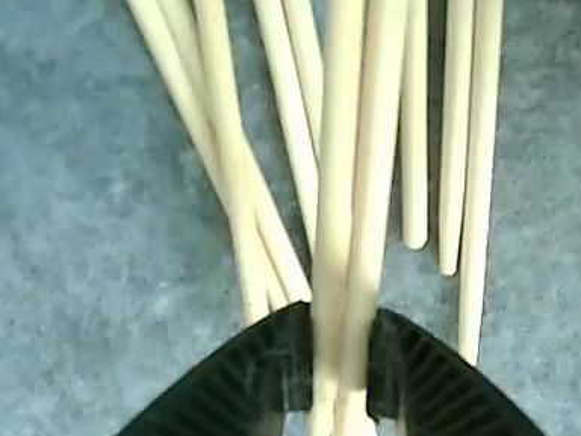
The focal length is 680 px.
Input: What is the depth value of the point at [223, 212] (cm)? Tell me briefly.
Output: Around 16.5cm.
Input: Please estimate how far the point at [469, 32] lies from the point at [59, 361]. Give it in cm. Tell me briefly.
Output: Roughly 13.2cm.
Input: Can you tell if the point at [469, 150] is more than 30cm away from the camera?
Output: no
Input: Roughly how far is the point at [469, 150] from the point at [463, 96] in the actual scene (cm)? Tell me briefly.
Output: Around 1.3cm.
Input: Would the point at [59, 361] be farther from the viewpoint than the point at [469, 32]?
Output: yes
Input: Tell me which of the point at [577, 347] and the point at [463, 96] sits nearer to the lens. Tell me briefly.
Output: The point at [463, 96] is closest.
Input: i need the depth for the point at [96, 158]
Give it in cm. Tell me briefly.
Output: It's 16.3cm away.
